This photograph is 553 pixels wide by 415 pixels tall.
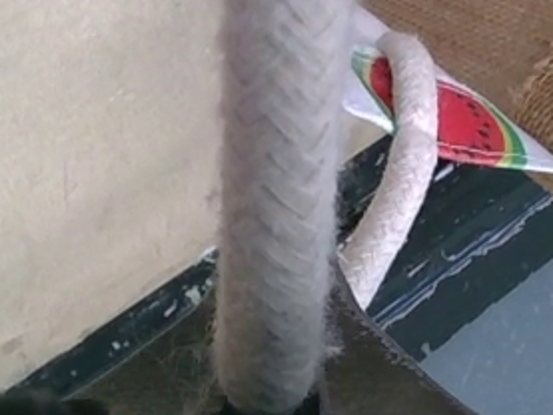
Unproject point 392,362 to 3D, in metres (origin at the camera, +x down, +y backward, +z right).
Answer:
(0.017, -0.089, 0.013)

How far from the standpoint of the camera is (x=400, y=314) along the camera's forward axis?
1.386 feet

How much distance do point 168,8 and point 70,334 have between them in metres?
0.14

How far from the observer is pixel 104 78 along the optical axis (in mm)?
281

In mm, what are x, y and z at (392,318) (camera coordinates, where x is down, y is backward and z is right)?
(59, -420, 62)

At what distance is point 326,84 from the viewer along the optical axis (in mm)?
72

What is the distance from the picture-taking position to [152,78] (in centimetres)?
29.0

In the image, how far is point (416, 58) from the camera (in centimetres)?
17.0

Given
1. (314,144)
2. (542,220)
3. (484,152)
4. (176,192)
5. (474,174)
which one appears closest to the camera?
(314,144)

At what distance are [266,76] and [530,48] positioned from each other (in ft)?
0.52

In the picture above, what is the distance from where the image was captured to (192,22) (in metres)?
0.29

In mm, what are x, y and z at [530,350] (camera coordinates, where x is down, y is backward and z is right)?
(93, -509, 166)

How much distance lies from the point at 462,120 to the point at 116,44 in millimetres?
148

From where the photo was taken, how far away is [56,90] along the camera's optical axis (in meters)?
0.28

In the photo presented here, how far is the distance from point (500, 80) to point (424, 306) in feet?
0.78

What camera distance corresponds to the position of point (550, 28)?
207 mm

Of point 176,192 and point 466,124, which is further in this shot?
point 176,192

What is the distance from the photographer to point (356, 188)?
37.1cm

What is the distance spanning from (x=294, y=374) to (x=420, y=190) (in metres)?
0.09

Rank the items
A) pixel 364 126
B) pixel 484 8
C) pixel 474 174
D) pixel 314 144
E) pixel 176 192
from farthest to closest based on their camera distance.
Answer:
1. pixel 474 174
2. pixel 364 126
3. pixel 176 192
4. pixel 484 8
5. pixel 314 144

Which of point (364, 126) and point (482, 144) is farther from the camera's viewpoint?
point (364, 126)

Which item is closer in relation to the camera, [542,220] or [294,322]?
[294,322]
